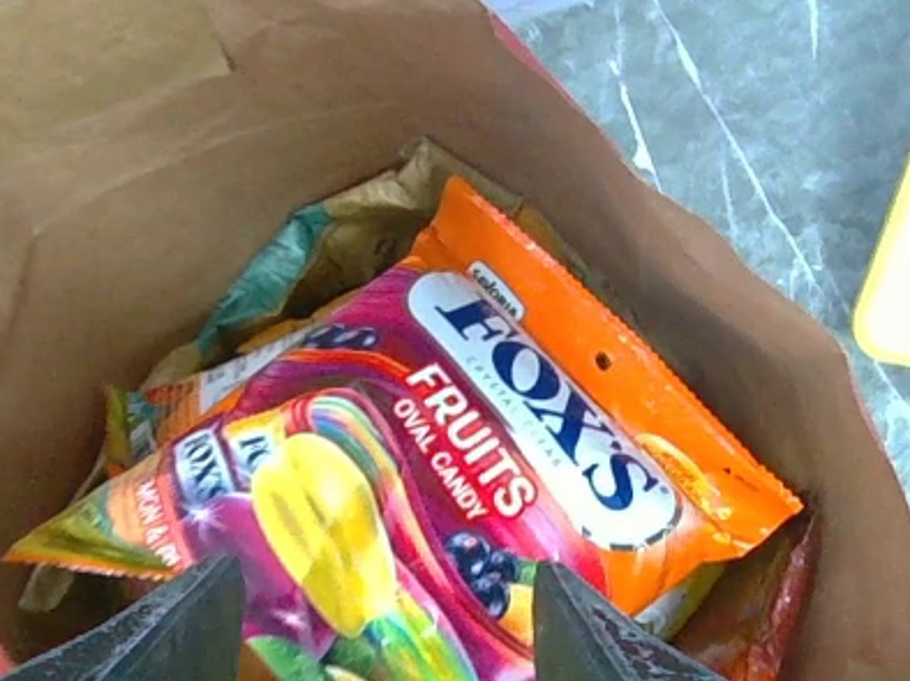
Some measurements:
Q1. How far off are the gripper fingertips from the paper bag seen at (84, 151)? Use centimetres.
A1. 19.4

Q2. how far is the packet seen at (391, 481) in front of gripper along the direction its pointing
Use centimetres.
A2. 6.7

Q3. Is it a move to the right to line the TCP up with the packet seen at (391, 481)? (yes/no)
A3. no

